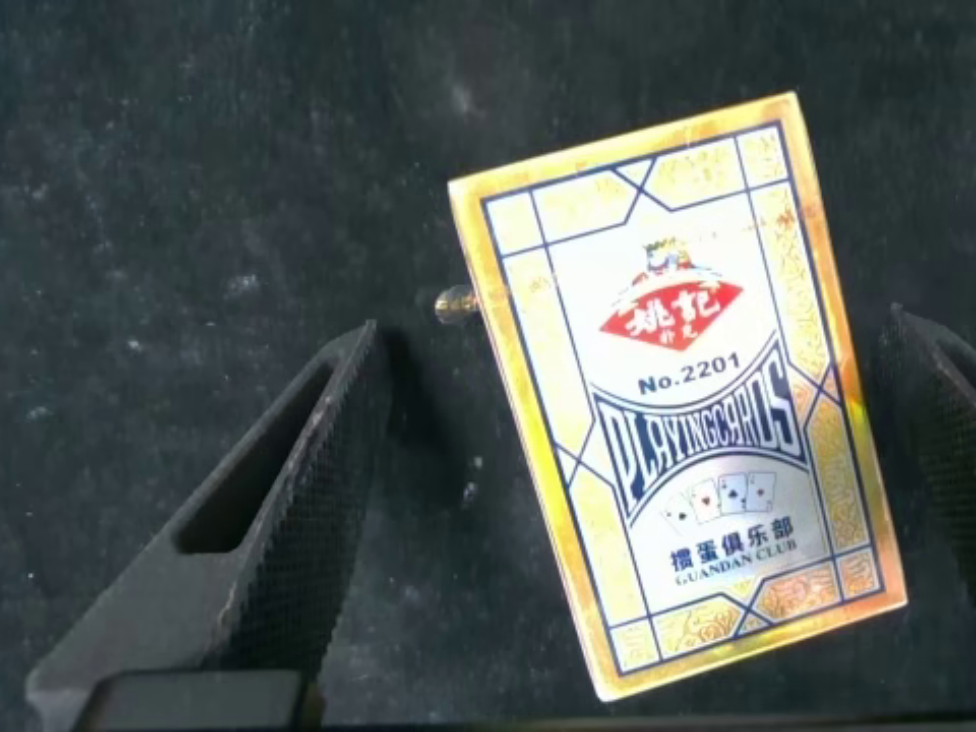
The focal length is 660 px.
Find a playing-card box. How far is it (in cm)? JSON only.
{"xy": [645, 236], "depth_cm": 11.5}
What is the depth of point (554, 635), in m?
0.131
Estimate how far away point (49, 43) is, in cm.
11.0
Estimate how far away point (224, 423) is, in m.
0.119
